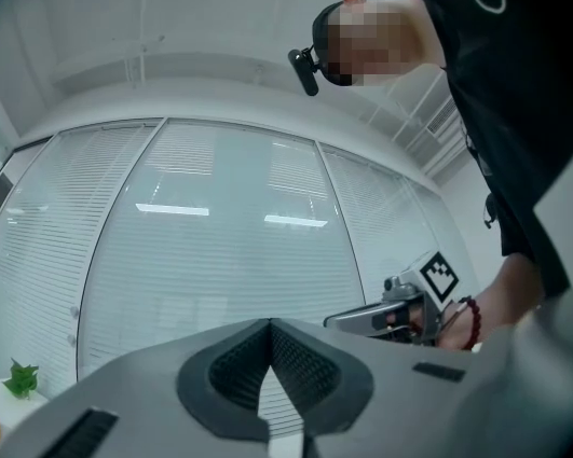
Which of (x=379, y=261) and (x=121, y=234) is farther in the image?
(x=379, y=261)

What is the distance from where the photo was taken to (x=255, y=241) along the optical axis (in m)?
0.642

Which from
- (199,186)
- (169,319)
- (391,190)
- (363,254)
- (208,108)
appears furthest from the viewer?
(391,190)

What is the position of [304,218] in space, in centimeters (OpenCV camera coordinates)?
(8.9, -5.2, 79.1)

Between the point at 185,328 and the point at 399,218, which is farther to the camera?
the point at 399,218

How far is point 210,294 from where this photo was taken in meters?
0.487

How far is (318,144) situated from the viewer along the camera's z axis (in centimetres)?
119.3

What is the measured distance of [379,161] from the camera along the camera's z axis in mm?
1480

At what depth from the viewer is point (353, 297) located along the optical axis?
663mm

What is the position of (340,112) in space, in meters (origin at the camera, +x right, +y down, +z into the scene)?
(0.759, -1.566, 1.928)

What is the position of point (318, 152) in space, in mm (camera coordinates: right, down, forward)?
(246, -565, 1151)

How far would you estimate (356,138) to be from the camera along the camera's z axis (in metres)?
1.588

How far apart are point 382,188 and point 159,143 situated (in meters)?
1.634

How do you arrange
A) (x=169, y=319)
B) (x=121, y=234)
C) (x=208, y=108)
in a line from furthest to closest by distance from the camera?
(x=208, y=108) → (x=121, y=234) → (x=169, y=319)

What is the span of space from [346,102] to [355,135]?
735 millimetres

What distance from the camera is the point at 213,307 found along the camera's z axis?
470 mm

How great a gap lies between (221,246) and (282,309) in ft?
1.074

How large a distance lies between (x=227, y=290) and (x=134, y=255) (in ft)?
1.232

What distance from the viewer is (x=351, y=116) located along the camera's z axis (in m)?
1.993

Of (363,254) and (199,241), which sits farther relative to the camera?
(363,254)

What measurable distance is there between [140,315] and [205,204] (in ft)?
1.638

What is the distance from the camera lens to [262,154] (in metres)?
0.940

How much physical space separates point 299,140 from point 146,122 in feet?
3.759
